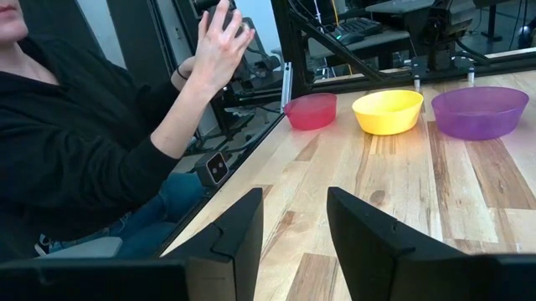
If the yellow bowl at [382, 124] had to be moved to sit on the centre marker, should it go left or right? -> left
If the camera pans steadily, which direction, right or left, makes the purple bowl at [470, 119] drop out of view soonest? -> left
If every pixel's x were replaced by width minus x, which side would the yellow bowl at [382, 124] land on, left or right? -> left
